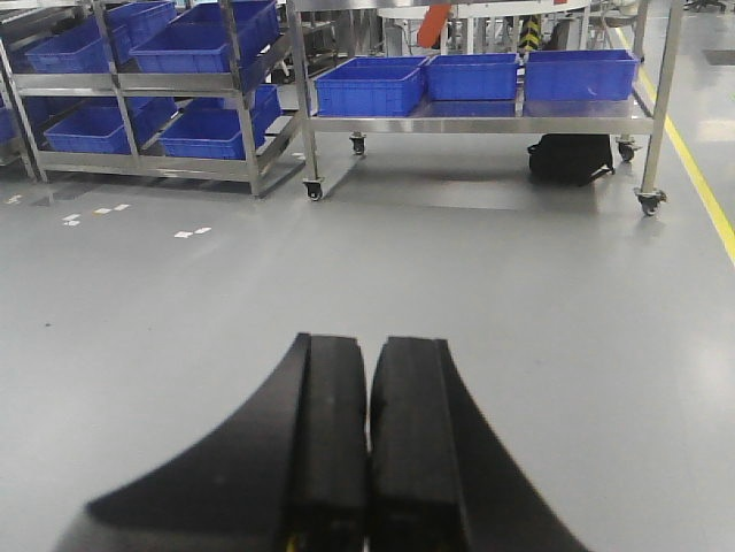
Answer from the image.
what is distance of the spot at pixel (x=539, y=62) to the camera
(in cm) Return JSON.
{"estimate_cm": 240.4}
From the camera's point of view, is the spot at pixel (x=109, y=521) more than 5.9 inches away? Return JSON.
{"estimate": false}
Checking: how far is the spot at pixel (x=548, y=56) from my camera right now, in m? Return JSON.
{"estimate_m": 2.551}
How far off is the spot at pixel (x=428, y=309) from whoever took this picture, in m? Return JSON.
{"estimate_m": 1.723}
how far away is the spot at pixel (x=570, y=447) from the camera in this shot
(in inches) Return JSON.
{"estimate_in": 48.5}
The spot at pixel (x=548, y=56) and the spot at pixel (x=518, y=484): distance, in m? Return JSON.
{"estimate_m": 2.770}
